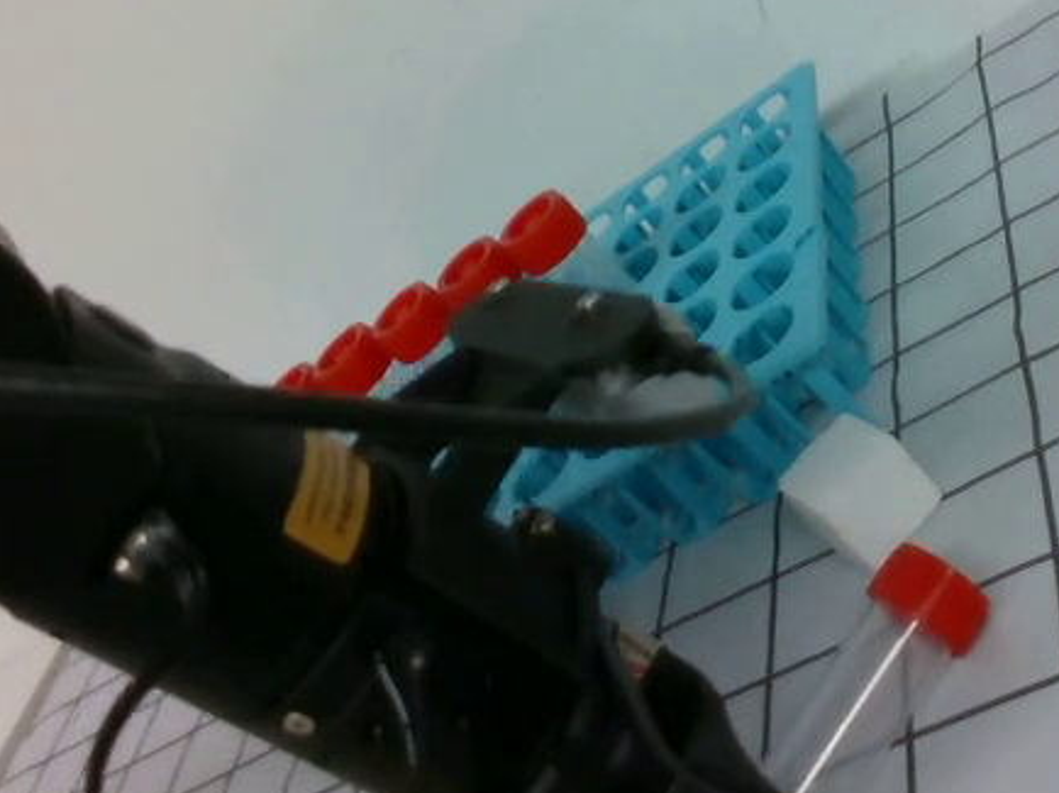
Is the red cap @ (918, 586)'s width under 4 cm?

yes

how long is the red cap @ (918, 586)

It's about 2.9 cm long.

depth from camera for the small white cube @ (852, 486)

Depth: 40.2 cm.

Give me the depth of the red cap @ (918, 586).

Roughly 37.0 cm from the viewpoint.

